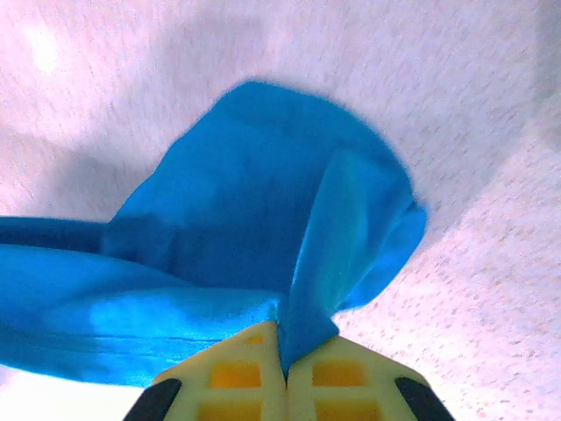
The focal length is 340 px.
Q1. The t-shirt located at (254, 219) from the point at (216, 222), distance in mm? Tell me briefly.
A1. 32 millimeters

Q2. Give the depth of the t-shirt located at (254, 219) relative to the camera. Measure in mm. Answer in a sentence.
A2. I'd say 296 millimeters.

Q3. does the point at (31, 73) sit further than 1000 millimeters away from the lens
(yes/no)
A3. no

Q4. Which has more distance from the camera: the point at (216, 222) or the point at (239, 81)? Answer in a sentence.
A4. The more distant is the point at (239, 81).

